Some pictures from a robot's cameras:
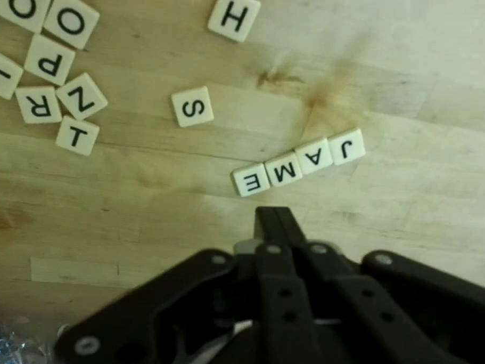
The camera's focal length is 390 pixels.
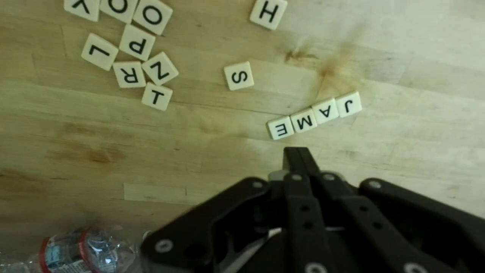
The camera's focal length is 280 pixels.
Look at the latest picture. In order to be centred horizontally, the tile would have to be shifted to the right.
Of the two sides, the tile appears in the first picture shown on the left.
